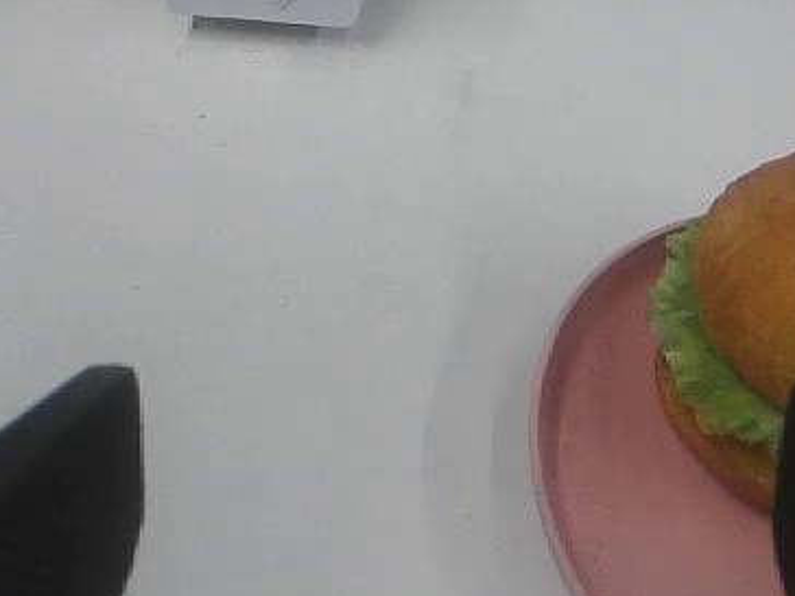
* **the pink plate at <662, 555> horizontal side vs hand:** right
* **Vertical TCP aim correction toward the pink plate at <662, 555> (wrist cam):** down
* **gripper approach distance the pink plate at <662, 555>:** 0.183m
